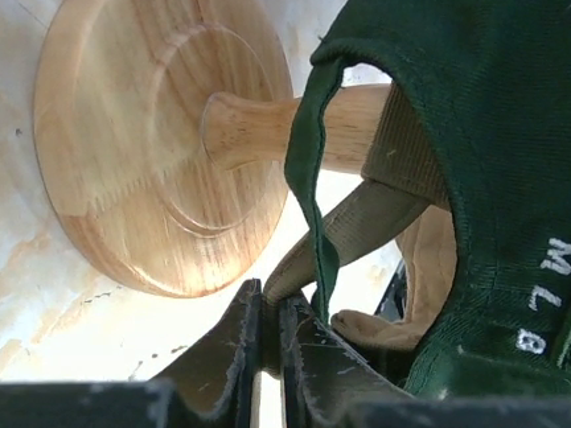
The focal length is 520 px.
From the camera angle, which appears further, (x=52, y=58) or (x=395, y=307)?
(x=395, y=307)

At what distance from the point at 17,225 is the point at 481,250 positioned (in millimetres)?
153

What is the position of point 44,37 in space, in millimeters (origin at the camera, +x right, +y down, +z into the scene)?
(-87, -64, 184)

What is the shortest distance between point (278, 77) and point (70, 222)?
0.456 ft

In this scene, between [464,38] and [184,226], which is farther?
[184,226]

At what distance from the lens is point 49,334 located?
0.195 meters

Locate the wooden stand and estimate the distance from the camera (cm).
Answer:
(123, 124), 19.0 cm

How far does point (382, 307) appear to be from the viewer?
1.656ft

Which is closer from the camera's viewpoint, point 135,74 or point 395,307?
point 135,74

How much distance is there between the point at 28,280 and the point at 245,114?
0.353 feet

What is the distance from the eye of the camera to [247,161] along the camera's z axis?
228 mm

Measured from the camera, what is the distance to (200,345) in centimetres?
9.8

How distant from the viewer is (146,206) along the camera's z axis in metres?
0.204

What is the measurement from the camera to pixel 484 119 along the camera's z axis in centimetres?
12.4

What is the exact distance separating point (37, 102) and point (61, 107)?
0.040 feet

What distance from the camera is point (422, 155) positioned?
0.424ft

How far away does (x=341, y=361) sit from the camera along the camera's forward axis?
89mm

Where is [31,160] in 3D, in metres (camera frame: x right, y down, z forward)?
(-0.092, -0.019, 0.183)
